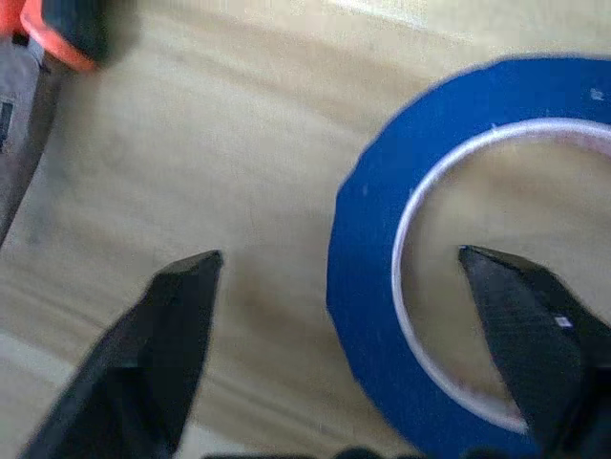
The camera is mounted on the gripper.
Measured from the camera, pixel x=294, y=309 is 4.5 in away.
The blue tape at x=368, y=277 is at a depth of 3.9 in.
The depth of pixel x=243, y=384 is 4.6 in.
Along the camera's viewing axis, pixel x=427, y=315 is 4.2 in out.
